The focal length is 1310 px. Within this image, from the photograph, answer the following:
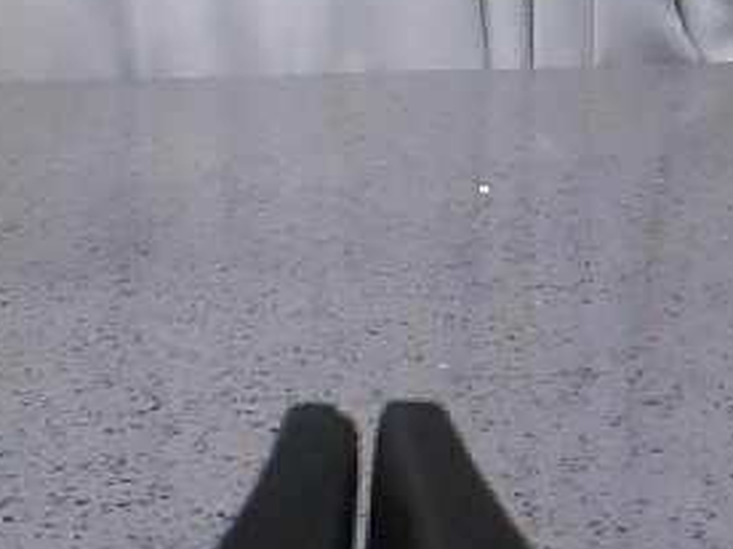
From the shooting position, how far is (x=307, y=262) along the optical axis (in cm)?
46.7

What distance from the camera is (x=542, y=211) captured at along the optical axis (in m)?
0.507

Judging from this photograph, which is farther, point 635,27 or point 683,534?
point 635,27

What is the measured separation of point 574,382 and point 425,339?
51 mm

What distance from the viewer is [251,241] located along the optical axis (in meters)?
0.487

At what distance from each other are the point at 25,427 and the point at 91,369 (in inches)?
1.39

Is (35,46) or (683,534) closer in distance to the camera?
(683,534)

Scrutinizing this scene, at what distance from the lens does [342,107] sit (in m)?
0.648

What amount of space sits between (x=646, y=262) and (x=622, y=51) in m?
0.279

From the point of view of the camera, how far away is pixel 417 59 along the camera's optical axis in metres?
0.715

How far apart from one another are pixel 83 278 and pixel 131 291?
0.024 m

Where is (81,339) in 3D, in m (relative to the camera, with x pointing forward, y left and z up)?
(0.413, 0.088, -0.020)

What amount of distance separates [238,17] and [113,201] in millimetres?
215

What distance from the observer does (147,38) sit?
719mm

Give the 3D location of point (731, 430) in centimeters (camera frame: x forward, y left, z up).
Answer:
(35.2, -9.5, -4.0)

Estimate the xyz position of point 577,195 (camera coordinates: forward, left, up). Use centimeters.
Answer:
(52.2, -8.4, 3.1)

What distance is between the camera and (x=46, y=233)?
1.646ft

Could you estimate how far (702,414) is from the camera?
0.360m

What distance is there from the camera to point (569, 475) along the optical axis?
13.18 inches

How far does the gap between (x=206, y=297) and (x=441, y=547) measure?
0.355 meters
